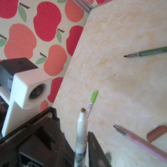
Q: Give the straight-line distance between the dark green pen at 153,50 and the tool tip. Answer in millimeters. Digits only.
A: 264
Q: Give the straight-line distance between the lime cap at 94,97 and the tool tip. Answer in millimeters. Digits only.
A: 265
